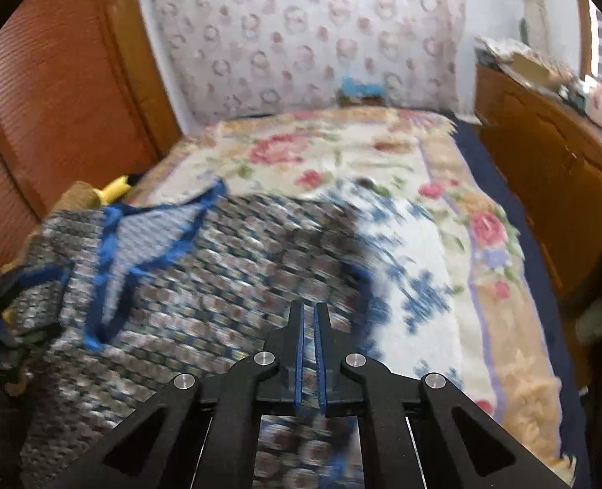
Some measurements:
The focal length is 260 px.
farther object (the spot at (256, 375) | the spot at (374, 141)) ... The spot at (374, 141).
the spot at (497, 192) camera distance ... 60 centimetres.
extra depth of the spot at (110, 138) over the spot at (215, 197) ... 57 centimetres.
